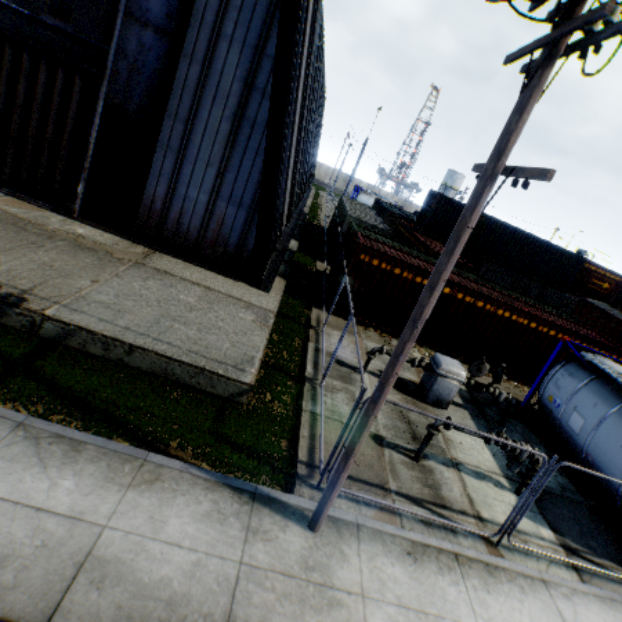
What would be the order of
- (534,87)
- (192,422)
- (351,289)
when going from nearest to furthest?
1. (534,87)
2. (192,422)
3. (351,289)

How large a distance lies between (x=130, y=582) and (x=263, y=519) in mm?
2078

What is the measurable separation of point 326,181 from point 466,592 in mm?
73928

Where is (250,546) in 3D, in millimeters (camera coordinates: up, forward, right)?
(-3407, 6470, -841)

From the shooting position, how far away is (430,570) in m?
7.20

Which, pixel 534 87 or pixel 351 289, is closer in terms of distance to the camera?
pixel 534 87

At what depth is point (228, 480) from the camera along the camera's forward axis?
7487 mm

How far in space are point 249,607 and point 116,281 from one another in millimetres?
8511

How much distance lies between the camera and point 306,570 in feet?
21.1

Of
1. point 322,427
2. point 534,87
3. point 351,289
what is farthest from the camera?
point 351,289

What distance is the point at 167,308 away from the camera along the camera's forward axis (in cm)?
1125

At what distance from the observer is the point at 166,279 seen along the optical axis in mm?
12880

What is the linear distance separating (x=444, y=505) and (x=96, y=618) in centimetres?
642

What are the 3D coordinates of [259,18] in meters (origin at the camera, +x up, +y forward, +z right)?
(8.27, 12.69, -1.42)

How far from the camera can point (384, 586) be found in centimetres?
661

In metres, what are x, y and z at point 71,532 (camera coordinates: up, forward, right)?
(-2.78, 5.79, -2.97)

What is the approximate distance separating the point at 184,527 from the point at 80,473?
169cm

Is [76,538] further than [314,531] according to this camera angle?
No

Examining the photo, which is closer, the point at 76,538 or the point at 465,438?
the point at 76,538

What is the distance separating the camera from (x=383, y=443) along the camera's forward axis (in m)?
10.2

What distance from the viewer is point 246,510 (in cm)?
704

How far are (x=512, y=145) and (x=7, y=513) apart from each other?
7.57m

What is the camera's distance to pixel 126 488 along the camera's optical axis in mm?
6662
